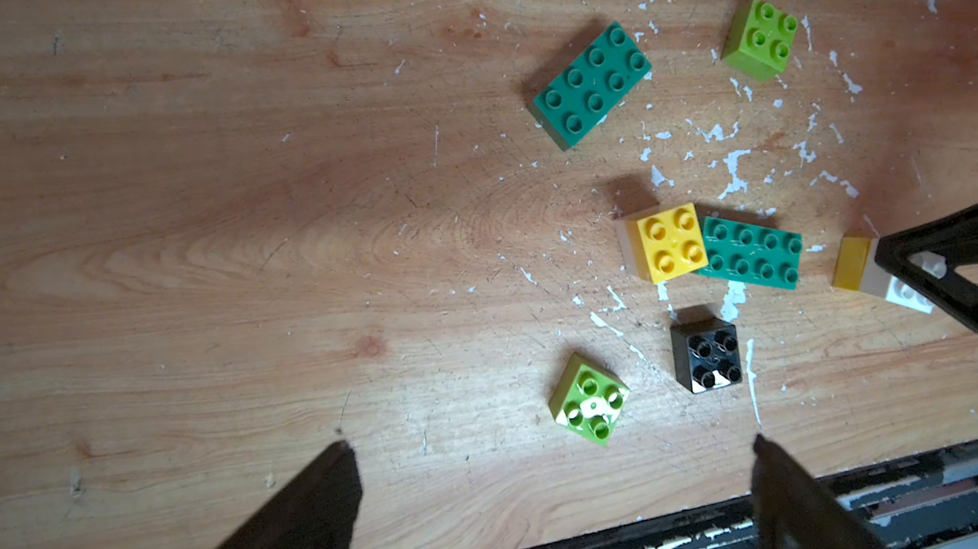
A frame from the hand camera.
TCP lateral offset to the yellow brick @ (670,241) = 6.2 centimetres to the right.
TCP lateral offset to the dark green brick @ (752,252) = 11.7 centimetres to the right.
TCP lateral offset to the black brick @ (705,356) = 8.6 centimetres to the right.
TCP lateral offset to the lime brick @ (589,396) = 2.1 centimetres to the right.
